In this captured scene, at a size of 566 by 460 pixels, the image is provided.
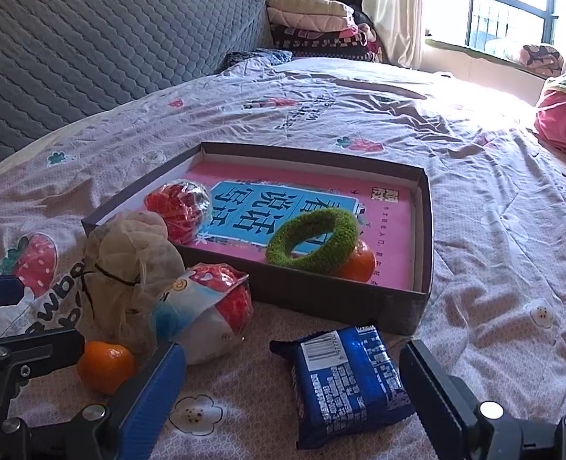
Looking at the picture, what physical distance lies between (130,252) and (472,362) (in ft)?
0.779

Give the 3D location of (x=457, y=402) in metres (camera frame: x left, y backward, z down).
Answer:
(-0.048, -0.070, 0.046)

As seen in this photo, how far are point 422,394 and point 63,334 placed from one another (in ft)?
0.480

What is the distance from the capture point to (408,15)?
2.015m

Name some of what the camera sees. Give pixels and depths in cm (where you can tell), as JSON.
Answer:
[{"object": "pink-and-blue printed sheet", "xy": [298, 206]}, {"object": "small orange fruit", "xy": [360, 263], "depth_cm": 21.4}, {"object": "red netted ball", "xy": [178, 206], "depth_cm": 25.3}, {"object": "grey quilted headboard", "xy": [62, 49], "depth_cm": 62.4}, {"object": "green ring", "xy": [312, 239]}]

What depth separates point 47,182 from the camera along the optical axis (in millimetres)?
412

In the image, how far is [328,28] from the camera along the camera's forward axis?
1.652 meters

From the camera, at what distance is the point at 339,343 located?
165 millimetres

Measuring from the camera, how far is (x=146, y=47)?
91.2 centimetres

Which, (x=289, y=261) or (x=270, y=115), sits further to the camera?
(x=270, y=115)

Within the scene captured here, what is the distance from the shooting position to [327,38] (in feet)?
5.577

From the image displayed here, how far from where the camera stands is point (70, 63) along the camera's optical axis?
26.08 inches

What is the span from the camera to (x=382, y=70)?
1.354 meters

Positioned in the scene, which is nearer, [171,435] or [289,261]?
[171,435]

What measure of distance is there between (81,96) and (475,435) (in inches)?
39.77

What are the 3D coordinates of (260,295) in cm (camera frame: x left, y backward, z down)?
(1.6, -22.3, 4.6)

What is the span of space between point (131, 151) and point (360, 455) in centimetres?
49.9

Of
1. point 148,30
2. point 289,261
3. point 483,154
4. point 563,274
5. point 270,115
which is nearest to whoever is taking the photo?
point 289,261
